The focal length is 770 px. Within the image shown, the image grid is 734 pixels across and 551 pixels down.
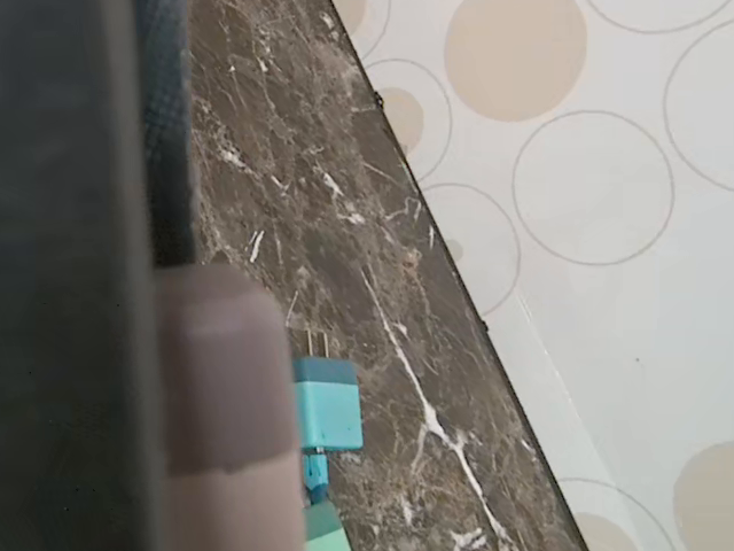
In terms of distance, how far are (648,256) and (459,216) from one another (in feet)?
0.438

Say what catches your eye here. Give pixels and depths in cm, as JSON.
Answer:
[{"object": "brown plug", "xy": [223, 390], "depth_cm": 7.3}]

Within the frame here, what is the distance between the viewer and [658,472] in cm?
64.5

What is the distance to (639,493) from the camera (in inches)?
25.76

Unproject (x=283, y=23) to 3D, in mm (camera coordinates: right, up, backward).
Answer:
(-65, 187, -611)

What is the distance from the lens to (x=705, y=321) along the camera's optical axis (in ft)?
2.006

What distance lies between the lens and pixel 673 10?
582 millimetres

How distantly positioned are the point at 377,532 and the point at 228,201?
0.652ft

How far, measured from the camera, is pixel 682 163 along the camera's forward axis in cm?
59.9

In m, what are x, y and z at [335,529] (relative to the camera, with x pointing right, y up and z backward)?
(-0.022, -0.119, -0.427)

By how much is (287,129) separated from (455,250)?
0.630 ft

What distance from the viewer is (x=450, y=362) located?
0.602 metres

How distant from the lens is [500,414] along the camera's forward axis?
62.4 cm

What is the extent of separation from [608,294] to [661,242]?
0.050m

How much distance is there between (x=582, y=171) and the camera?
634 millimetres

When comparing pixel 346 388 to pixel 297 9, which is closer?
pixel 346 388
